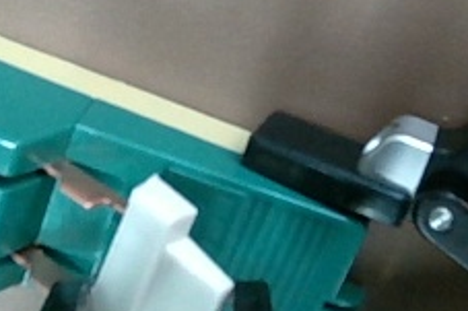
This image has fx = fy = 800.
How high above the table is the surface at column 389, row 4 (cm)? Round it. It's 0 centimeters up.
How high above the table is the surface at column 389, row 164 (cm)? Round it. It's 2 centimeters up.
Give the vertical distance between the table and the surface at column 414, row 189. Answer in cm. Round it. It's 2 centimeters up.
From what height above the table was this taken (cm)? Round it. The camera is at 18 centimeters.
